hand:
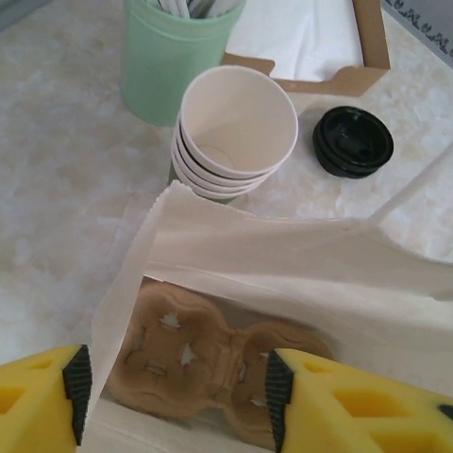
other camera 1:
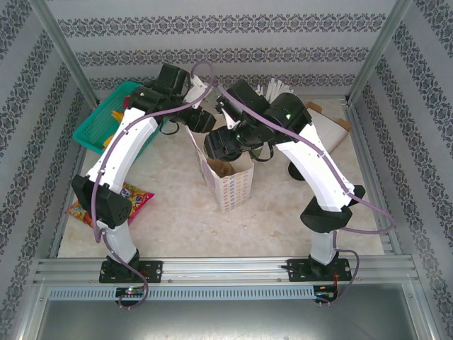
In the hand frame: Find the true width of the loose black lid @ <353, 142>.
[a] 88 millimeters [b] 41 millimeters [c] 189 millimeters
a
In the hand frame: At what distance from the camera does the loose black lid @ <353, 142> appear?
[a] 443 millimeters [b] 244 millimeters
a
